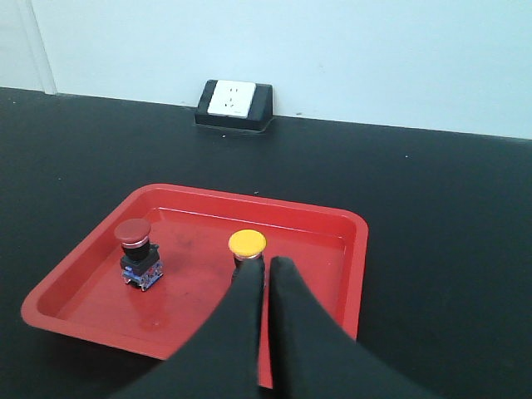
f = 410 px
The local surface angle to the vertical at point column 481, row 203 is 90°.
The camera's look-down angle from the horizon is 34°.
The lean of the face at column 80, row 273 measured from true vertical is 17°.
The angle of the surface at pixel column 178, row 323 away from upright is 88°.
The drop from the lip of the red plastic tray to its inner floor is 3 cm.
